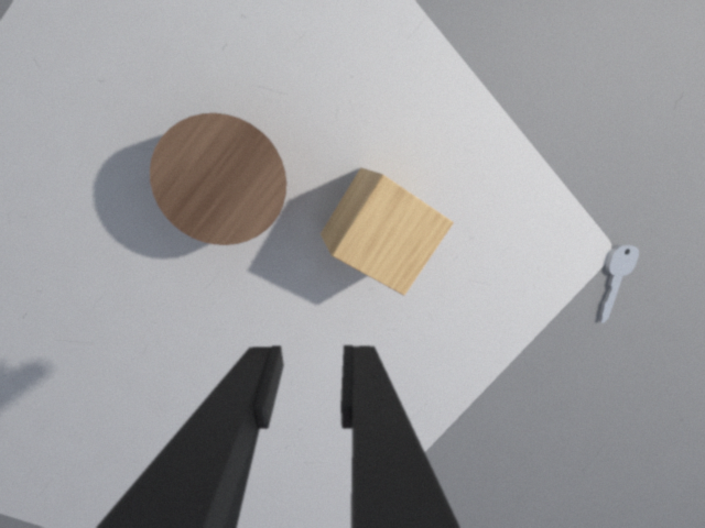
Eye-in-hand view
The gripper's vertical error to the point at column 307, row 503, expressed in its own frame, is 19.6 cm down.
The in-plane displacement between the gripper axis and the cylinder amounts to 4.3 cm to the left and 1.8 cm up.
The key is located 22.9 cm from the end effector's fingertips.
Relative to where the gripper currently aims, the point at column 681, row 89 lies 18.8 cm to the right and 4.5 cm up.
The displacement from the fingertips to the point at column 358, row 50 in the end-effector frame is 1.0 cm to the right, 6.2 cm up and 12.8 cm forward.
The horizontal offset in the image from the tool tip to the block is 2.1 cm to the right.
